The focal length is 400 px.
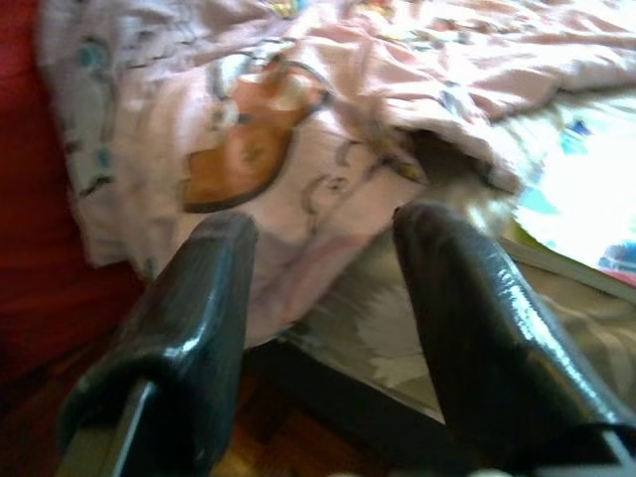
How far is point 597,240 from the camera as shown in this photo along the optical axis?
296 millimetres

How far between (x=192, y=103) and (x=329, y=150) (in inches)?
7.39

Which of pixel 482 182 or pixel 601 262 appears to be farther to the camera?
pixel 482 182

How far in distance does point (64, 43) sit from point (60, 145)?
134 mm

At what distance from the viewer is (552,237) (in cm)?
29.8

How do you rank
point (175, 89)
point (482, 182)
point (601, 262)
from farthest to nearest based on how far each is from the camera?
point (175, 89)
point (482, 182)
point (601, 262)

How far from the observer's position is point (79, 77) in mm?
490

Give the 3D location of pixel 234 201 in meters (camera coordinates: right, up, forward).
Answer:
(-0.070, 0.029, 0.350)

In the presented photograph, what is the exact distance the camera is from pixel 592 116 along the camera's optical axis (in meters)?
0.461

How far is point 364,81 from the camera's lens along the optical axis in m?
0.363

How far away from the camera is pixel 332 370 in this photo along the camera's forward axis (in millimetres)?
463

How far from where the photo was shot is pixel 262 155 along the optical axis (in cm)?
35.3

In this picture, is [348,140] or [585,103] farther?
[585,103]

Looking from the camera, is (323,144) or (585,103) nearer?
(323,144)

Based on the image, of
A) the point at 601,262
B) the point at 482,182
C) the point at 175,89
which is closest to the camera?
the point at 601,262

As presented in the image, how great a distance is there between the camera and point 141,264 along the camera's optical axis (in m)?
0.501

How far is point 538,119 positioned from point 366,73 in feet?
0.734

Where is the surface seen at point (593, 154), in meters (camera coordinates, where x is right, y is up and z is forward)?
(0.274, 0.078, 0.387)

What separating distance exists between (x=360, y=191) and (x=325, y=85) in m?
0.112

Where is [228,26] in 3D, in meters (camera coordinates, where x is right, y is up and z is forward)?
(-0.114, 0.275, 0.526)

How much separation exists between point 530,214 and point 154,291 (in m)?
0.320

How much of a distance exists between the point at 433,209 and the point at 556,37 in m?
0.598

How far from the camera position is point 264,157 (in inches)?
13.85
